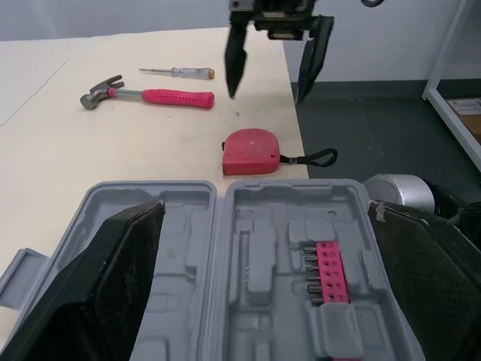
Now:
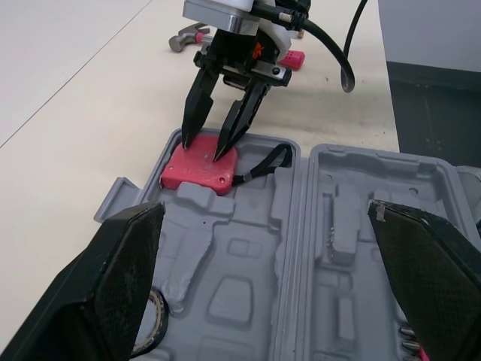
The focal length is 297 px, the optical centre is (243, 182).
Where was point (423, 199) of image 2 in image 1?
[340, 221]
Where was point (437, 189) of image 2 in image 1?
[353, 209]
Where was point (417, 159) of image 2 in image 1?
[329, 182]
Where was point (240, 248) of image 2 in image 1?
[158, 303]
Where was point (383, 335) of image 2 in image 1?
out of view
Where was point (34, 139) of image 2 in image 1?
out of view
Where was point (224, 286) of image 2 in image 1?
[137, 350]
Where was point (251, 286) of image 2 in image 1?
[167, 344]
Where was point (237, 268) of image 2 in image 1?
[154, 326]
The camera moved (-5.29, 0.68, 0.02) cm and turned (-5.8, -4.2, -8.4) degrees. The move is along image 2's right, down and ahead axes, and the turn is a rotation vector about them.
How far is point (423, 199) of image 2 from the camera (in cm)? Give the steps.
Same point in image 1: (340, 221)
Lens distortion: small
Corrected for the turn = (340, 221) rotated by (5.8, 4.2, 8.4) degrees = (359, 207)
Shift in x = 359 - 423 = -64 px
Pixels from centre = 359 - 243 = 116 px
Depth = (focal length * move right - pixels from centre * move ahead) / shift = (297 * (-5.29) - 116 * 0.02) / (-64) = (-1571.13 - 2.32) / (-64) = -1573.45 / (-64) = 24.6 cm
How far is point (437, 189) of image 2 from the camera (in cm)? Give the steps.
Same point in image 1: (353, 209)
Lens distortion: small
Corrected for the turn = (353, 209) rotated by (5.8, 4.2, 8.4) degrees = (374, 197)
Shift in x = 374 - 437 = -63 px
Pixels from centre = 374 - 243 = 131 px
Depth = (focal length * move right - pixels from centre * move ahead) / shift = (297 * (-5.29) - 131 * 0.02) / (-63) = (-1571.13 - 2.62) / (-63) = -1573.75 / (-63) = 25.0 cm
